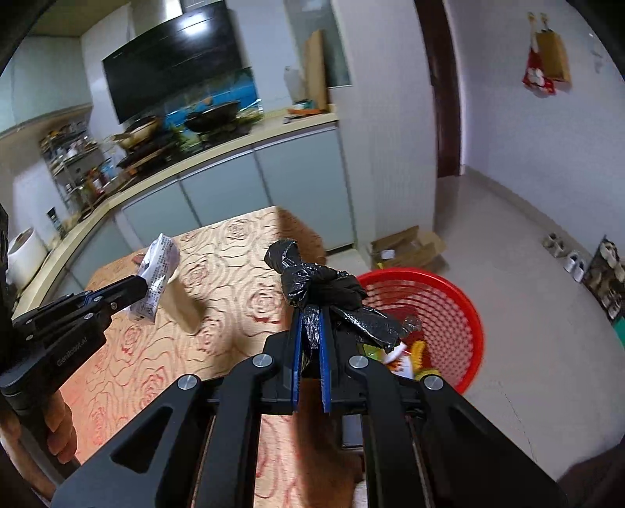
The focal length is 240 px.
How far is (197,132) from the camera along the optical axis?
40.18 inches

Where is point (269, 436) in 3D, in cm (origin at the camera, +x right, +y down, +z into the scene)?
(-4.0, 17.5, 18.3)

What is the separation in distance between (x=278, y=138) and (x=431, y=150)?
640mm

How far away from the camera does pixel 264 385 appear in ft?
0.225

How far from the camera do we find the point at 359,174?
93.9 cm

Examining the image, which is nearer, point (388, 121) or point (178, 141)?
point (388, 121)

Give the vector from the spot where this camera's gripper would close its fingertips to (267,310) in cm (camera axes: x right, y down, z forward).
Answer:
(-5.8, 3.5, 18.2)

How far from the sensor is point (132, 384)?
0.796 ft

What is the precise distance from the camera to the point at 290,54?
1084 mm

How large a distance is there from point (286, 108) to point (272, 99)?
4.25 inches

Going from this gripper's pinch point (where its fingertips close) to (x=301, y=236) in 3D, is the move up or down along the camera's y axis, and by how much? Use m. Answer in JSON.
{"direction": "up", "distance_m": 0.089}

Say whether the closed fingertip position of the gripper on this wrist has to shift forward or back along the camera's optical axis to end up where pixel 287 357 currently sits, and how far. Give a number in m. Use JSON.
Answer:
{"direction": "back", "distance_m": 0.050}

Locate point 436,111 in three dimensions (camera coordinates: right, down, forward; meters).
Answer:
(1.044, -1.197, 1.516)

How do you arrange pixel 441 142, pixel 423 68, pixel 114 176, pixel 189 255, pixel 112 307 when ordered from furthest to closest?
pixel 441 142, pixel 114 176, pixel 423 68, pixel 189 255, pixel 112 307

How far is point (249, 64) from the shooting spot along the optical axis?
3.525ft

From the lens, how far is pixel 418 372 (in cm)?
29.5

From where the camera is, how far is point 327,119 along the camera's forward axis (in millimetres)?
915

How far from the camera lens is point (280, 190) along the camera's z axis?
1070 mm

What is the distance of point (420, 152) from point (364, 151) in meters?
0.230

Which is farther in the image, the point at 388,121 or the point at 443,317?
the point at 388,121

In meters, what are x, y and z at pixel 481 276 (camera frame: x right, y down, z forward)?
(0.893, 0.101, 1.020)

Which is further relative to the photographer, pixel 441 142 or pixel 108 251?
pixel 441 142

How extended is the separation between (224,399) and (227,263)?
375mm

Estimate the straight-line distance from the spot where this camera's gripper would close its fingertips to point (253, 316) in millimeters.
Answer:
199

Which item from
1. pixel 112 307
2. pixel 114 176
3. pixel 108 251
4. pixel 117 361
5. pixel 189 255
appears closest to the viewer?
pixel 112 307

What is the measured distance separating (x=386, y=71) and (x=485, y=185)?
1.671 m

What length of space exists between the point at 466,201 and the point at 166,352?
1.971 m
